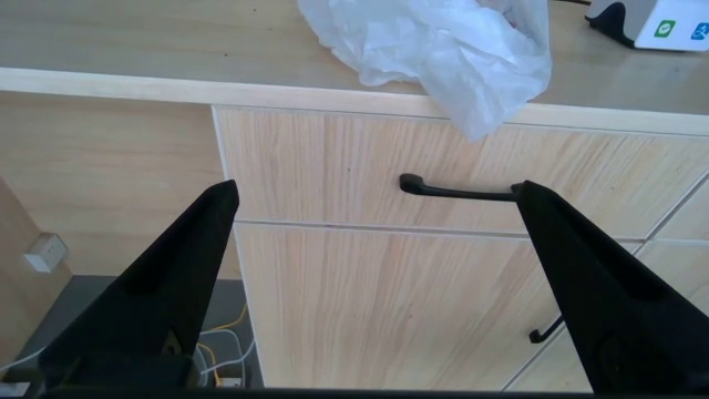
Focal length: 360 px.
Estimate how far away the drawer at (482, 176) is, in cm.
36.1
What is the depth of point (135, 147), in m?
0.882
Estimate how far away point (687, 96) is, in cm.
33.7
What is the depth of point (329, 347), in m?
0.578
